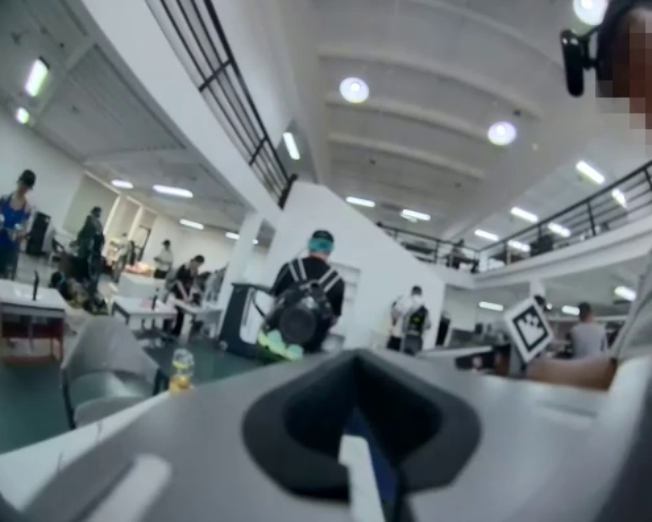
[request] Kindly provide the distance between the spot at pixel (356, 99) and the spot at pixel (520, 193). In m, please. A rough figure will do. Digits only.
[reply] 4.6
[request] depth of the spot at pixel (520, 193)
In m, please. A rough figure will do. Digits only.
[reply] 3.5
[request] Guess how far the spot at pixel (245, 255) is from the lens. In m, please. A rough figure will do. Digits only.
[reply] 3.4
